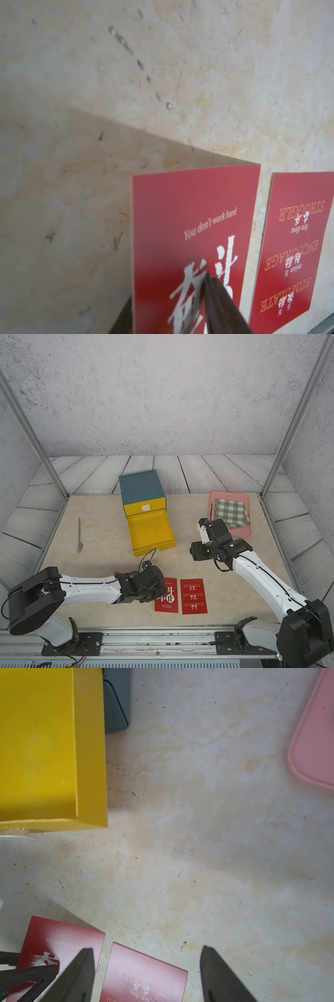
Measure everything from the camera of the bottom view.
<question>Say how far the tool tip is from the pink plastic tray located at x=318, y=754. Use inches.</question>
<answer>10.5 inches</answer>
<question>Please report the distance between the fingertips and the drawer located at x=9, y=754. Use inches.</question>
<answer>10.5 inches</answer>
